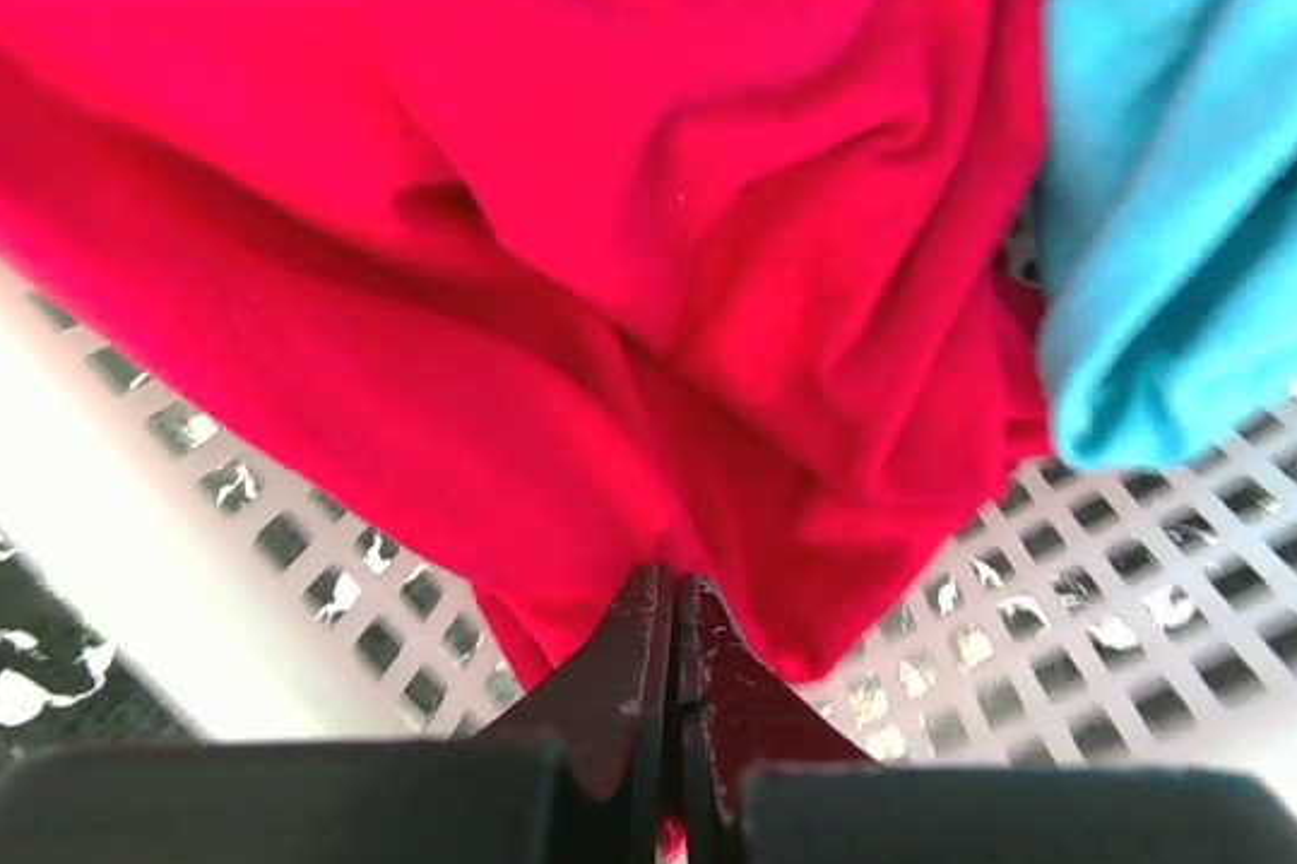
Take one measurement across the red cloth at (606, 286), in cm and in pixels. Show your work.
True size ≈ 14.0 cm
Edge pixels: (44, 286), (1009, 286)
Size in the image = 1009 - 44 = 965 px
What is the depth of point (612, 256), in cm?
12.8
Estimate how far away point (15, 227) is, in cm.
10.4
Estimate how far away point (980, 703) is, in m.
0.159
